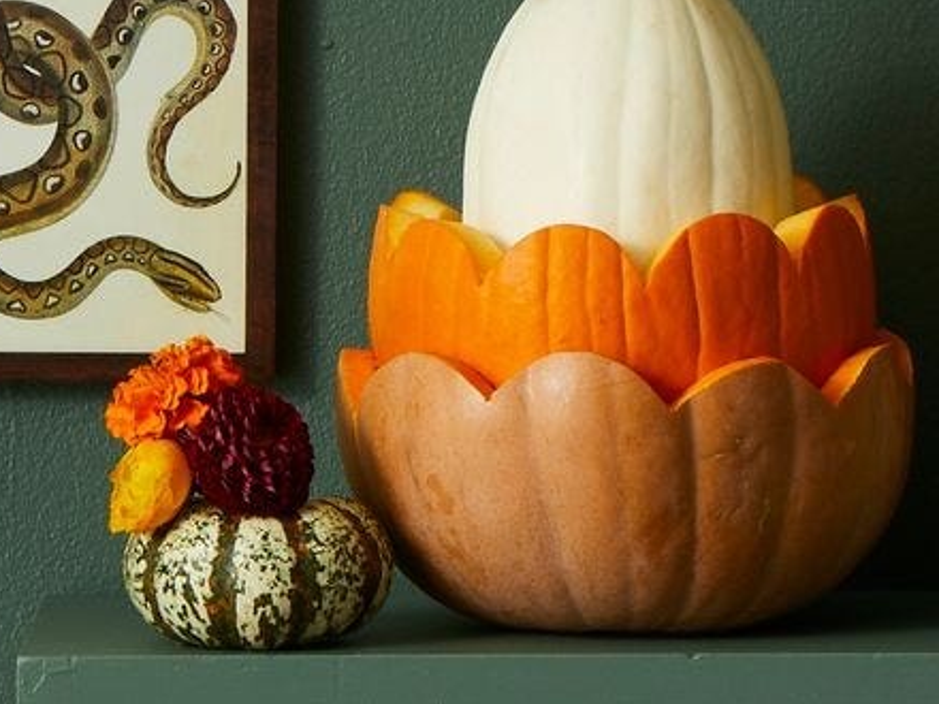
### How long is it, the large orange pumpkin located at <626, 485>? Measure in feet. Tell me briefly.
Roughly 0.7 feet.

